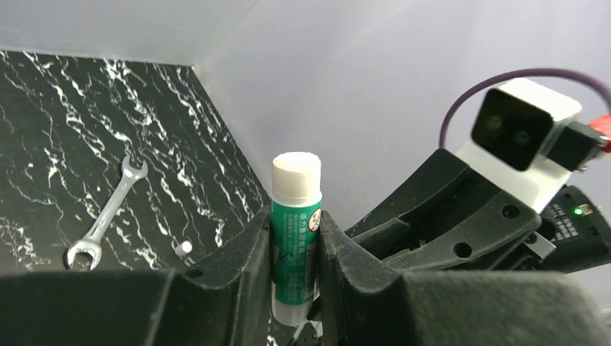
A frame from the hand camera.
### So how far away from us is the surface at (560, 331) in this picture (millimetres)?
29 mm

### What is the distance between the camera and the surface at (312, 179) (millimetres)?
110 mm

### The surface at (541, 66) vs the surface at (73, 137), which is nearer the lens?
the surface at (73, 137)

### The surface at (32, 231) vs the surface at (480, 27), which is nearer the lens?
the surface at (32, 231)

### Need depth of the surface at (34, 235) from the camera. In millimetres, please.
400 mm

